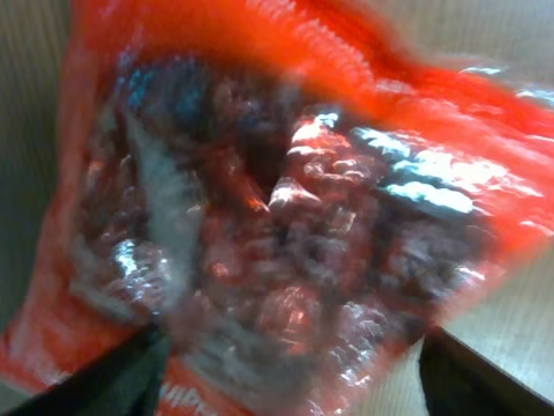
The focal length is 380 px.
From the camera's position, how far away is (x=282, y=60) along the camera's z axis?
0.261 ft

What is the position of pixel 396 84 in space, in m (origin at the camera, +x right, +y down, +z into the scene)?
(0.026, -0.027, 0.081)

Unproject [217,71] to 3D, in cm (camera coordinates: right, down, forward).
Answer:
(-1.3, -3.0, 8.1)

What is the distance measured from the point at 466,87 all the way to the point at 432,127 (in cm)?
1.2

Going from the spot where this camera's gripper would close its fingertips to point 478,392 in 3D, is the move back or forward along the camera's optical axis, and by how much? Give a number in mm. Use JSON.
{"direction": "back", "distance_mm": 30}

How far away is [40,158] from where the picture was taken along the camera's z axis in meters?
0.11

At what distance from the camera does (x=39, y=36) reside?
3.70 inches

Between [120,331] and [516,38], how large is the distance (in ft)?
0.40

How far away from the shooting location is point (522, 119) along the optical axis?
8.1cm

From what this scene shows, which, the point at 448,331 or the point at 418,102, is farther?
the point at 448,331

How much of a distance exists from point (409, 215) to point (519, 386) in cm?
4.0

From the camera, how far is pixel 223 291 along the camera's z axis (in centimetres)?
9.6

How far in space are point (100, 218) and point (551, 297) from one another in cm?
13.1

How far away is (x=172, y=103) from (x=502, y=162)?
0.250 feet

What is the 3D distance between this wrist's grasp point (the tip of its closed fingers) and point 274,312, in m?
0.009

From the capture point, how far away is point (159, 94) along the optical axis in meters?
0.08

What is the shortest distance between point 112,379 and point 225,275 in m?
0.03

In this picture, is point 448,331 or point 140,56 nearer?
point 140,56

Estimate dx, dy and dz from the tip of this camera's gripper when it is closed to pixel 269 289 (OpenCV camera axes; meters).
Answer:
(-0.005, -0.014, 0.000)

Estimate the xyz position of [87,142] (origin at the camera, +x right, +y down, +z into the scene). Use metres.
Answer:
(-0.046, -0.016, 0.092)

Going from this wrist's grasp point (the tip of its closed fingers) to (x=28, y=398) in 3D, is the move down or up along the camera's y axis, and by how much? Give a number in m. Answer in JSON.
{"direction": "down", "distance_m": 0.044}

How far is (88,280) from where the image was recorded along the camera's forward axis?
99 mm

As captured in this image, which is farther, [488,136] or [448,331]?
[448,331]

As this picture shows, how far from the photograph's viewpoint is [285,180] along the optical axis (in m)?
0.09

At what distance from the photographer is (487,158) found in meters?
0.08
